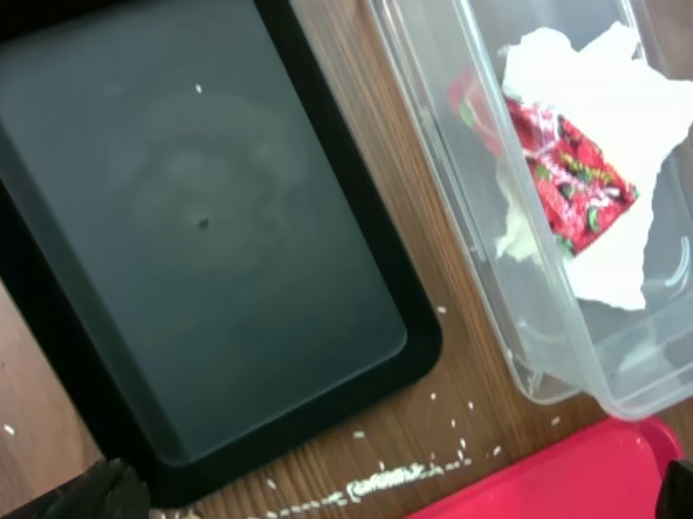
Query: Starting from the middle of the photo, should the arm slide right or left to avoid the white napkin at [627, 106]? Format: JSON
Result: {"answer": "left"}
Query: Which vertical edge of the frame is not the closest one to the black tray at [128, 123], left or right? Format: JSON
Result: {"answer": "right"}
